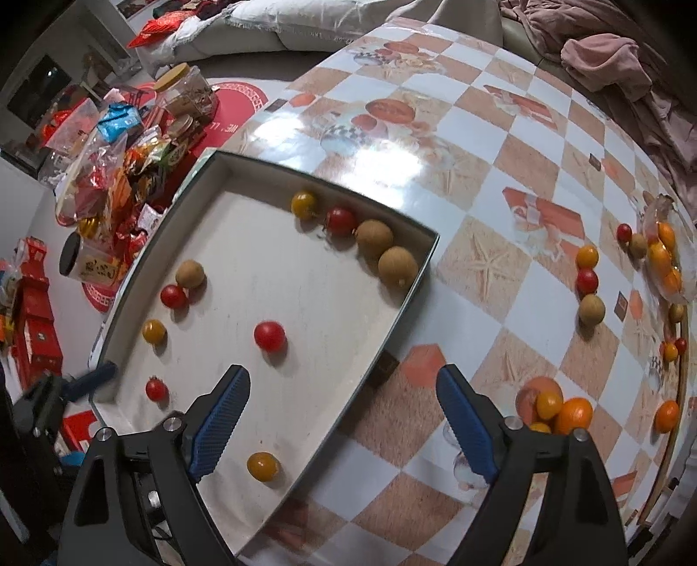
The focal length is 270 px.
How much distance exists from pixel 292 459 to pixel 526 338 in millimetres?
192

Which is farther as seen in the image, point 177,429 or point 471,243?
point 471,243

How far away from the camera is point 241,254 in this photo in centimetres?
20.6

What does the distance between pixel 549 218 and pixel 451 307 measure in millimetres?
131

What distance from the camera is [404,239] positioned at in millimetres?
180

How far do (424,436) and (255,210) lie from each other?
0.223 metres

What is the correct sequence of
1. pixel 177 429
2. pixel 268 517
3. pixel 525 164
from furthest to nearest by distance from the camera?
pixel 525 164 > pixel 268 517 > pixel 177 429

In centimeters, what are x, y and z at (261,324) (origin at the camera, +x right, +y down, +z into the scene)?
(-5.3, 1.8, 17.1)

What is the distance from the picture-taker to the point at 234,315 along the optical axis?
0.194 meters

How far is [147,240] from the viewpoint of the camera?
1.387 feet

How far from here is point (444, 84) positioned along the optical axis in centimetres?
22.5

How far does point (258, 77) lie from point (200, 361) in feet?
5.183

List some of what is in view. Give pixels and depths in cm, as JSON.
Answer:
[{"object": "shallow white tray", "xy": [314, 279], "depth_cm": 19.3}, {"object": "yellow tomato", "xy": [263, 466], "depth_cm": 14.8}, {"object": "checkered table", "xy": [479, 174], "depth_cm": 19.5}]

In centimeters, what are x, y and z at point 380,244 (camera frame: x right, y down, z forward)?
(2.5, -3.5, 17.2)

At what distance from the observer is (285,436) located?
0.169 m

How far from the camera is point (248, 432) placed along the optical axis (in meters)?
0.173

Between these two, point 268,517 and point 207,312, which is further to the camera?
point 207,312

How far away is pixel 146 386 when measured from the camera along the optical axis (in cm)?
17.6
